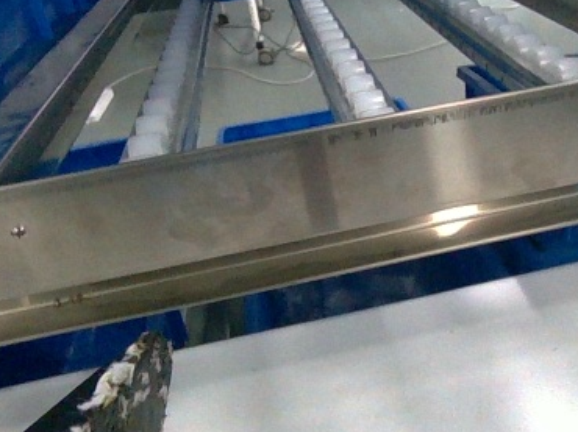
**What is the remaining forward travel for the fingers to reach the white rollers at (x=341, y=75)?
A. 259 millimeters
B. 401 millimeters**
B

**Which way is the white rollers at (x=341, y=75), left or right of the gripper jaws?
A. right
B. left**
B

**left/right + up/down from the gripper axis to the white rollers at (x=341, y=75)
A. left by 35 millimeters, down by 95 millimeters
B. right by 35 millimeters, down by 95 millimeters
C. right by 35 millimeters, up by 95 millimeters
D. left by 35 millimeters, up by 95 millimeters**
A

